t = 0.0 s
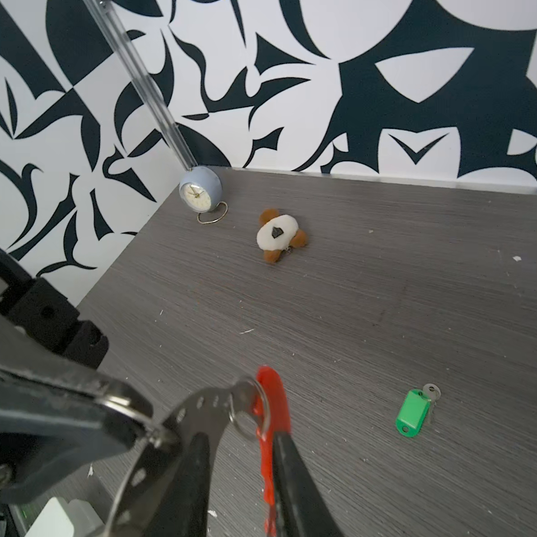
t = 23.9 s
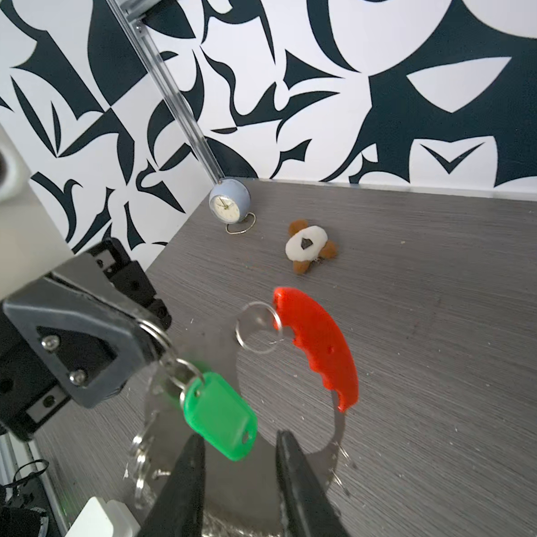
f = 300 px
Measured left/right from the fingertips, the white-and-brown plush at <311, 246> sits 124 millimeters to the right.
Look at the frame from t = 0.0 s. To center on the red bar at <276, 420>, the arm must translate right.
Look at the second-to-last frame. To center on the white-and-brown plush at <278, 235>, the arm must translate right.
